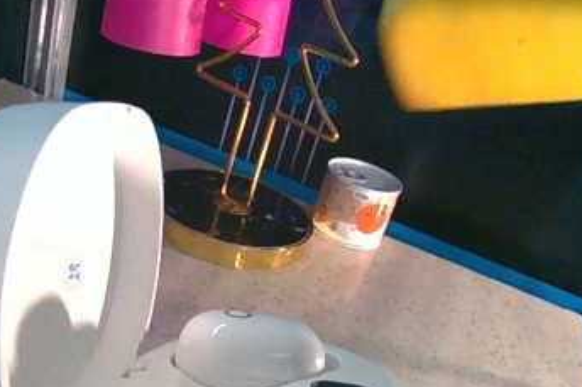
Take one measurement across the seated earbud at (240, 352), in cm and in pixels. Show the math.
Real size: about 2.0 cm
Edge pixels: (176, 352), (323, 352)
Size in the image = 323 - 176 = 147 px
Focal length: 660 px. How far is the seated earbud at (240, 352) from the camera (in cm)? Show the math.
Depth = focal length * real size / size in the image = 660 * 2.0 / 147 = 9.0 cm
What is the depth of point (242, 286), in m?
0.522
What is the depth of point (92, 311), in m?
0.093
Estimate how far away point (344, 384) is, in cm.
8.7
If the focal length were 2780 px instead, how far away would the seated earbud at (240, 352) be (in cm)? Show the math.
Depth = focal length * real size / size in the image = 2780 * 2.0 / 147 = 37.8 cm
